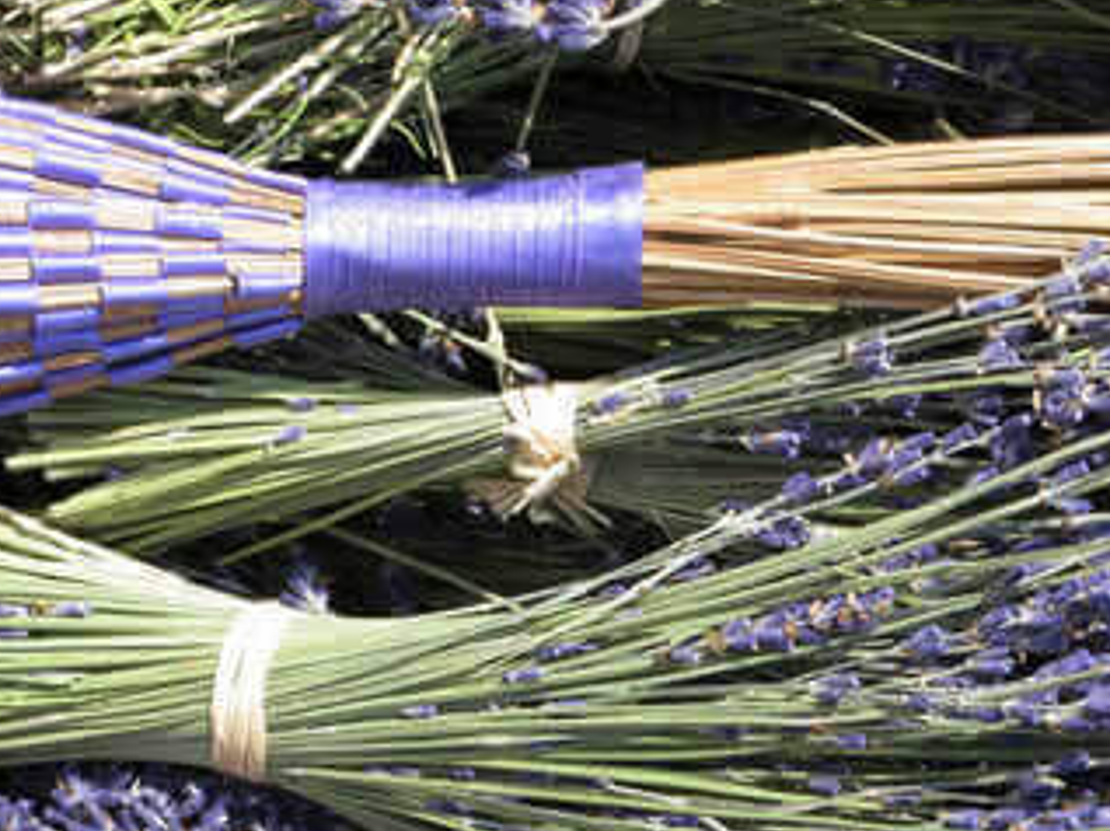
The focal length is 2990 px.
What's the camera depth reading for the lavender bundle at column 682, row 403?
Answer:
58.6 centimetres
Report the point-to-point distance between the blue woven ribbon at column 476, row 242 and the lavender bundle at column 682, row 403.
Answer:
5.1 centimetres
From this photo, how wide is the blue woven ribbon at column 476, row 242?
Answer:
2.4 centimetres
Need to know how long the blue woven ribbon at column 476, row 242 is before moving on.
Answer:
6.6 centimetres
